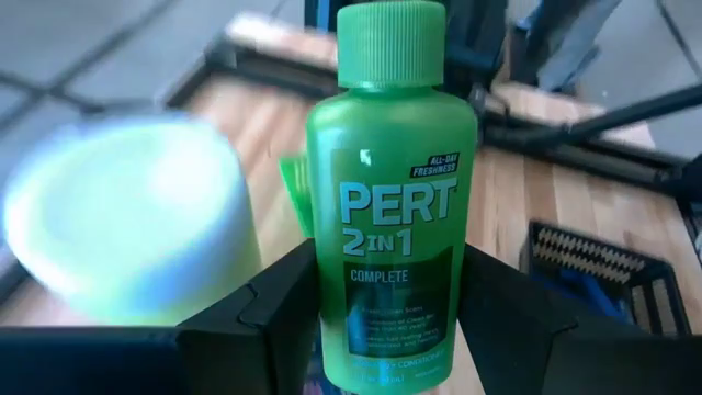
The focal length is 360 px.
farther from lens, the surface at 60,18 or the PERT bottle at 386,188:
the surface at 60,18
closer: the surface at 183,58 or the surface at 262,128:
the surface at 262,128
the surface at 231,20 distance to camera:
2.31m
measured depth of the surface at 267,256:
0.39m
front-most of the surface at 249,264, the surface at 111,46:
the surface at 249,264
